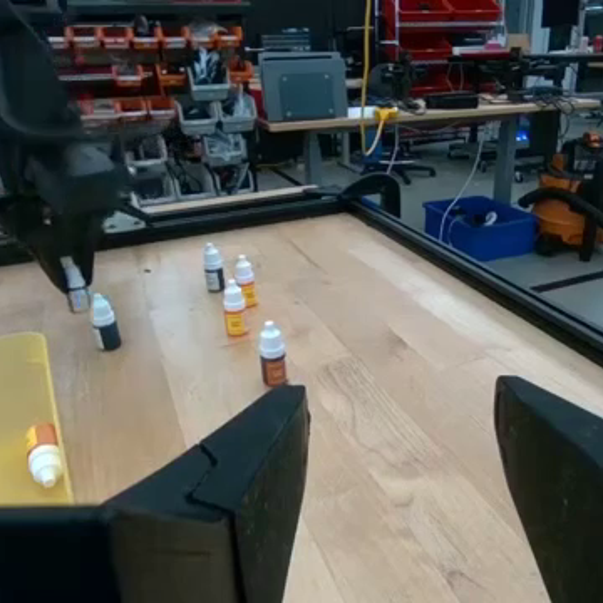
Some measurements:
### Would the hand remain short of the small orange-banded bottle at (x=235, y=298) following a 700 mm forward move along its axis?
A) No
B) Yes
A

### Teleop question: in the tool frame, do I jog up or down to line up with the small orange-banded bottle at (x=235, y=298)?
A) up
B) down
B

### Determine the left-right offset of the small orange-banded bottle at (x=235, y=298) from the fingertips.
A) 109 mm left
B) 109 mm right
A

